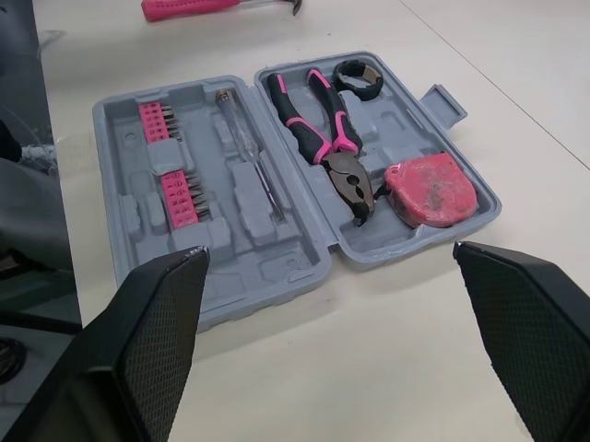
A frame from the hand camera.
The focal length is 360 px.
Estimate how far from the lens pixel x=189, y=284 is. 9 cm or so.
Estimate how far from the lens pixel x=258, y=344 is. 21 cm or so.
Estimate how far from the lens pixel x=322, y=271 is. 21 cm or so.
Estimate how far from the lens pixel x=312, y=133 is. 27 cm or so.
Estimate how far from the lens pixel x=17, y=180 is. 35 cm or so.
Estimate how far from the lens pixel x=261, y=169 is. 26 cm or so.
